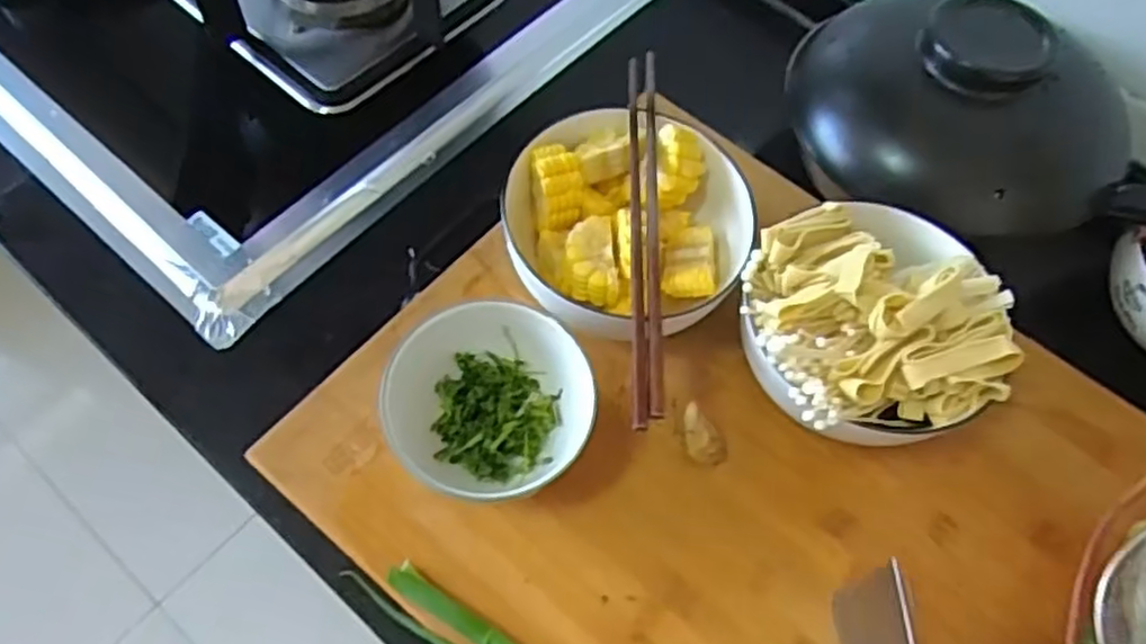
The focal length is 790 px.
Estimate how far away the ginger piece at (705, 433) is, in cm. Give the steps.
Edge pixels: (685, 406), (721, 461)
Real size ≈ 3.9 cm
Size in pixels = √((721 − 685)² + (461 − 406)²) = 66 px
Distance = focal length × real size ÷ size in pixels = 790 × 3.9 ÷ 66 = 46.7 cm
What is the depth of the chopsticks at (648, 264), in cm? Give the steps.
Edge pixels: (638, 59), (645, 427)
Real size ≈ 21.2 cm
Size in pixels = √((645 − 638)² + (427 − 59)²) = 368 px
Distance = focal length × real size ÷ size in pixels = 790 × 21.2 ÷ 368 = 45.5 cm
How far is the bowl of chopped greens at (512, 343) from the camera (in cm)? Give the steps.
Edge pixels: (377, 400), (596, 400)
Real size ≈ 12.6 cm
Size in pixels = 596 − 377 = 219 px
Distance = focal length × real size ÷ size in pixels = 790 × 12.6 ÷ 219 = 45.5 cm
